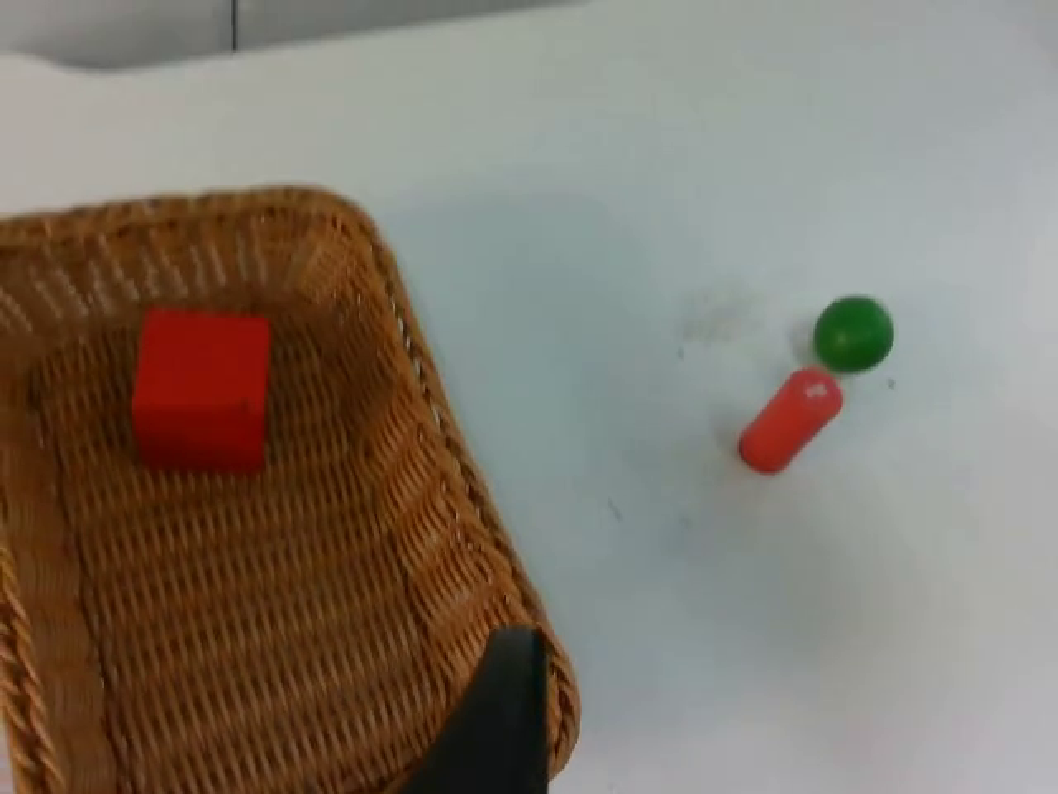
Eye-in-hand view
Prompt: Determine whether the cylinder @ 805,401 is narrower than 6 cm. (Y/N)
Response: Y.

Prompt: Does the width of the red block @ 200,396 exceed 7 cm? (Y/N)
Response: N.

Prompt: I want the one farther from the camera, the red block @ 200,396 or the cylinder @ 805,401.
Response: The cylinder.

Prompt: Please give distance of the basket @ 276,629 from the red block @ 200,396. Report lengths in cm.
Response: About 9.9 cm.

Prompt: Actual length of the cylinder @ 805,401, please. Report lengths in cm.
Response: About 6.5 cm.

